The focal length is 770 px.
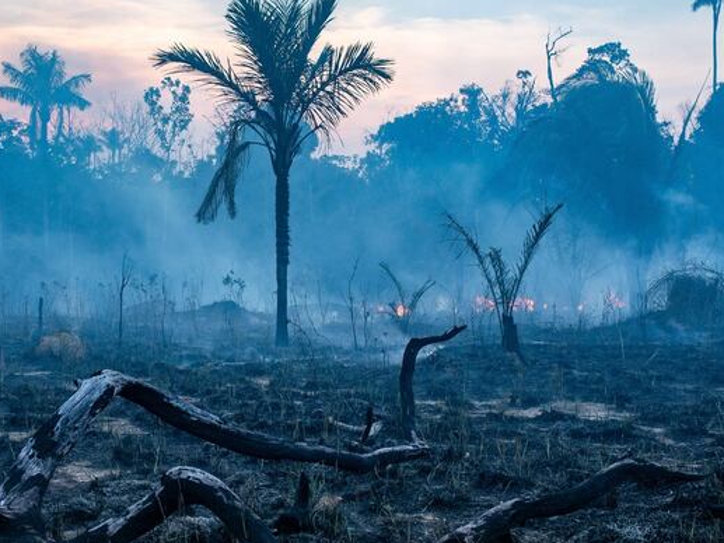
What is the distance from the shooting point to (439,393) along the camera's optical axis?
434 inches

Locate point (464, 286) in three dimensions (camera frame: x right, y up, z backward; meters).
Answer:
(4.41, -0.64, -33.83)

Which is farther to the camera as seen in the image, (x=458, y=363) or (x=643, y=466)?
(x=458, y=363)

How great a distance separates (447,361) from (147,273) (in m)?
25.4

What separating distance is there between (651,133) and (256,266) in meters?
19.0

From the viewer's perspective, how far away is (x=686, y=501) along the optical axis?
16.0 ft

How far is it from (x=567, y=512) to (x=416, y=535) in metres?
0.97

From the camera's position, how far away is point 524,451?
24.1 feet

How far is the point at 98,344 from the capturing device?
683 inches

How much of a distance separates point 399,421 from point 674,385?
19.4 ft

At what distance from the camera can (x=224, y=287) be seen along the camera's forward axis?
37.9 meters

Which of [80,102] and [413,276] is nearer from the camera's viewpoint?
[413,276]

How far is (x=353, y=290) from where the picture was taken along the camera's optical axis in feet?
111

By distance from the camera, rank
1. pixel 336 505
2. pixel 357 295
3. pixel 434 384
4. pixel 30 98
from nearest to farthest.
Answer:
pixel 336 505 < pixel 434 384 < pixel 357 295 < pixel 30 98

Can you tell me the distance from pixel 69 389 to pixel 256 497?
6205mm

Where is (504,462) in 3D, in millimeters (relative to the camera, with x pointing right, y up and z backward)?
(1224, -1648, -6723)

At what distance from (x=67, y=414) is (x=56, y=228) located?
35.2 metres

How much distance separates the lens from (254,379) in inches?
485

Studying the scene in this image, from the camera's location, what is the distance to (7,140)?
137 ft

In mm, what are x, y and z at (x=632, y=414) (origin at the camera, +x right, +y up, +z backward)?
(3281, -1753, -9645)

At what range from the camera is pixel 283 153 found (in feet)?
52.1

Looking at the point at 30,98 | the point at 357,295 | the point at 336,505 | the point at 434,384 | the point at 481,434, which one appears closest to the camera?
the point at 336,505

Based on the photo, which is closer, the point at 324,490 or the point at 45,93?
the point at 324,490
